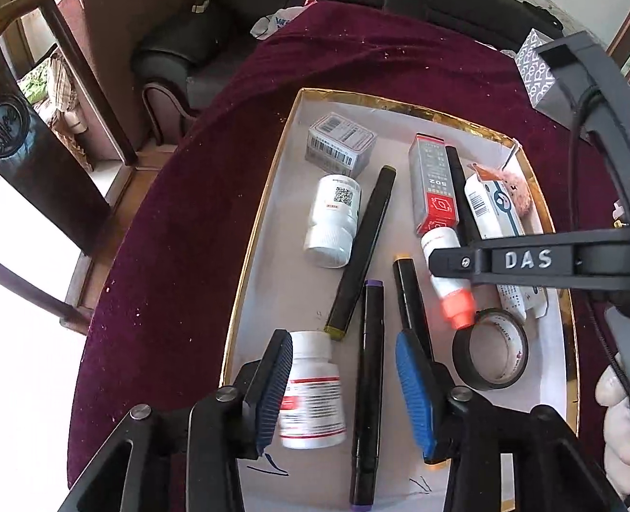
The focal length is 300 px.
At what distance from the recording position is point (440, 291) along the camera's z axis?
6.89 inches

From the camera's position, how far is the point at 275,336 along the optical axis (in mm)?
109

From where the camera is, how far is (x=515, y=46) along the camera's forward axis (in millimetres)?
924

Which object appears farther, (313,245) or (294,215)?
(294,215)

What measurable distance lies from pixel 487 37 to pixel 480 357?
5.019 feet

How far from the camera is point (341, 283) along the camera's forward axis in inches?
7.21

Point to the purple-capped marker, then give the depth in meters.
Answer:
(369,390), 0.156 meters

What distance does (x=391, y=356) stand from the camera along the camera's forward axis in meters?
0.177

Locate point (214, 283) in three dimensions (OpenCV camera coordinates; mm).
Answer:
(-67, 18, 188)

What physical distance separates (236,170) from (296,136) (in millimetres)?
61

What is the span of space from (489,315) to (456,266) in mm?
68

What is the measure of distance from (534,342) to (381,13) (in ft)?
2.123

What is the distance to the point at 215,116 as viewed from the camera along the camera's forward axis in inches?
10.01

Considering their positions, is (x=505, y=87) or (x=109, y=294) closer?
(x=109, y=294)

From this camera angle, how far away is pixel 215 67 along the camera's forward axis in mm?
902

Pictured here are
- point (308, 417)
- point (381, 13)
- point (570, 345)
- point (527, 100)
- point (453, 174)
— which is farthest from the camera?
point (381, 13)

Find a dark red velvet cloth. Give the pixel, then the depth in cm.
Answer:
(171, 237), 19.9 cm

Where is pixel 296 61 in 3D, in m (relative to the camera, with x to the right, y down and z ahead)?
(-0.029, -0.243, 0.311)

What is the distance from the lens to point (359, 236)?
0.200 meters

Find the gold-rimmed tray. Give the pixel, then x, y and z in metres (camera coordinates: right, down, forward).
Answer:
(263, 208), at (-0.031, -0.029, 0.177)
